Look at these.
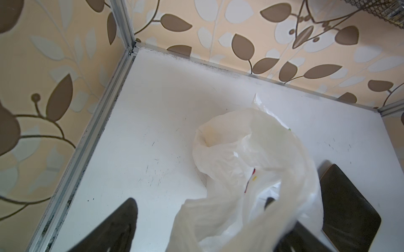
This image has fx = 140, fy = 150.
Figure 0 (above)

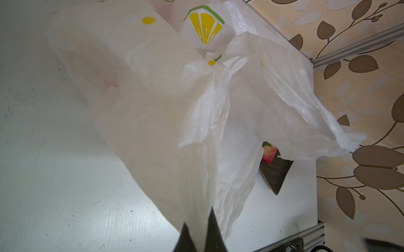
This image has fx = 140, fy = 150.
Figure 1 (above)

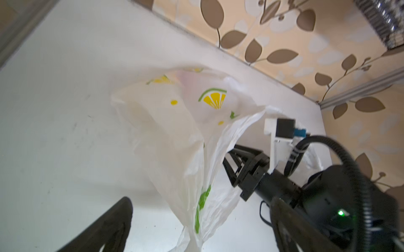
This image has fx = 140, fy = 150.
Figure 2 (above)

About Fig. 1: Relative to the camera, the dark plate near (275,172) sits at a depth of 445 millimetres.
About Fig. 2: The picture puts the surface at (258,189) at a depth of 241 millimetres.
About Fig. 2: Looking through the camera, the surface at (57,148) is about 272 millimetres away.
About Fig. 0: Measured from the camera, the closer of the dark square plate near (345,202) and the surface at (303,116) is the dark square plate near (345,202).
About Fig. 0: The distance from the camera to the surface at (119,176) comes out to 373 millimetres.
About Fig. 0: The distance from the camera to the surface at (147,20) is 489 millimetres.
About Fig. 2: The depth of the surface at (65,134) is 283 millimetres.
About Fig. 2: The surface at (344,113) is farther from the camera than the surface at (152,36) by 275 millimetres.
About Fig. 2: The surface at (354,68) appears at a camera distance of 588 millimetres.
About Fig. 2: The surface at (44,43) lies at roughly 315 millimetres from the camera.
